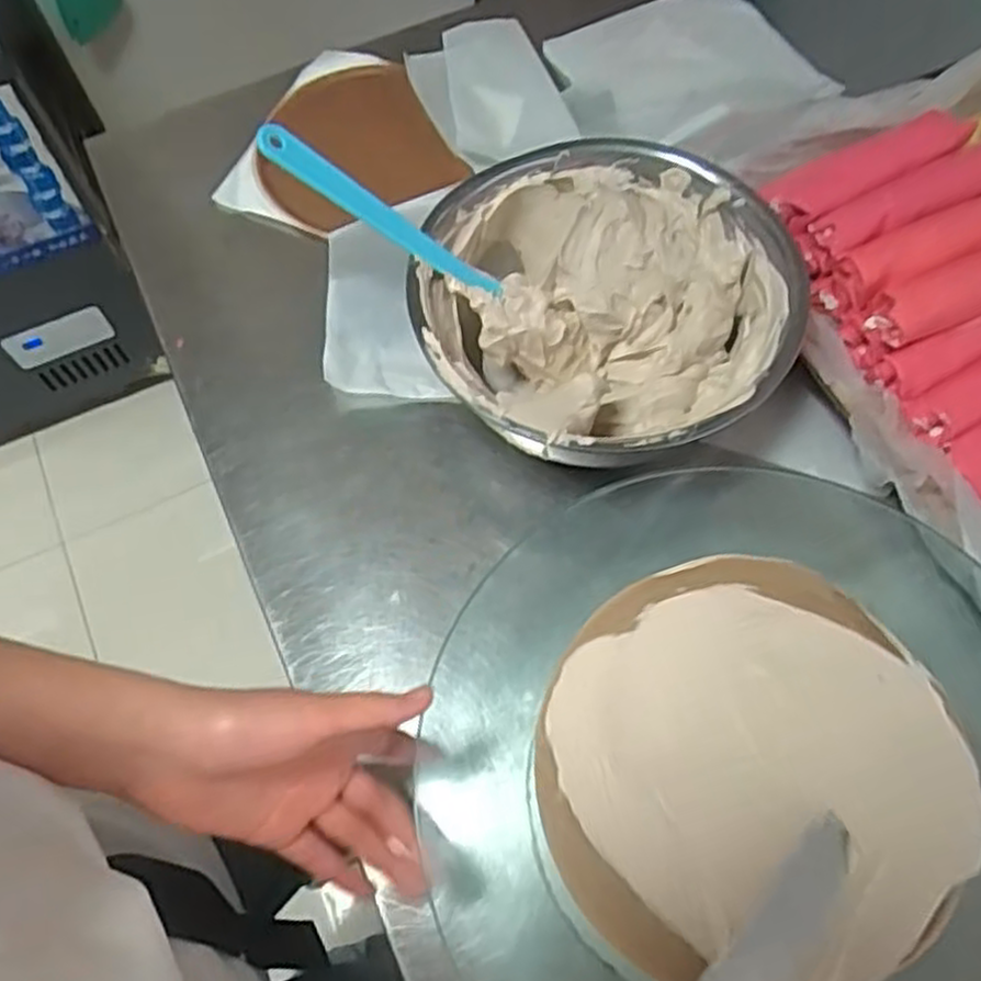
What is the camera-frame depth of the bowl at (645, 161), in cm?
55.2
